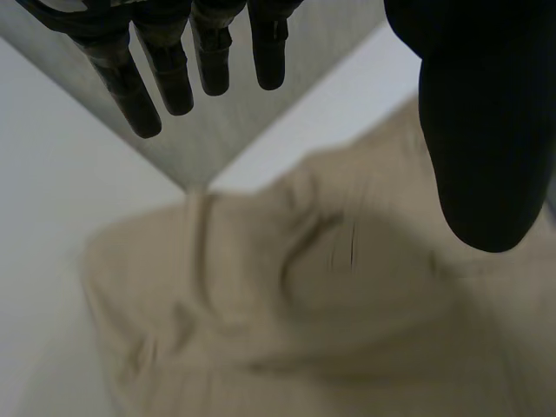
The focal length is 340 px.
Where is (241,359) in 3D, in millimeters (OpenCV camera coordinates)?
(-23, 92, 211)

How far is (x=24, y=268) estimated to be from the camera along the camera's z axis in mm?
285

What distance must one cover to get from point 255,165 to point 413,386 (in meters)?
0.420

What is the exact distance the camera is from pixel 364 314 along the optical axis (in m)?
0.176

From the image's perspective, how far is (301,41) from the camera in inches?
22.05

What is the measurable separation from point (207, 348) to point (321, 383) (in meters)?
0.082

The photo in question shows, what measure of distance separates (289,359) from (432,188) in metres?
0.133

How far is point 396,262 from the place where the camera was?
183mm

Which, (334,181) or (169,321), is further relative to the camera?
(334,181)

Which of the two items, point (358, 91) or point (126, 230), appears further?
point (358, 91)

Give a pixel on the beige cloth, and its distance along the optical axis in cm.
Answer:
[313,313], 18.8 cm

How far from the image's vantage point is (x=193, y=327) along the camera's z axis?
23.3 cm

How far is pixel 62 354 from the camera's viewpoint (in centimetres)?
26.4

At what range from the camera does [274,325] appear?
19.9 centimetres

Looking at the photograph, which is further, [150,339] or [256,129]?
[256,129]

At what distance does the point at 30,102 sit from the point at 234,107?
29.0 centimetres

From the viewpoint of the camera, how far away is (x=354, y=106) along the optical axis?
43.6cm

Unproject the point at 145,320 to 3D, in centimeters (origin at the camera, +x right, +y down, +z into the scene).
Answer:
(-9.7, 7.9, 24.7)
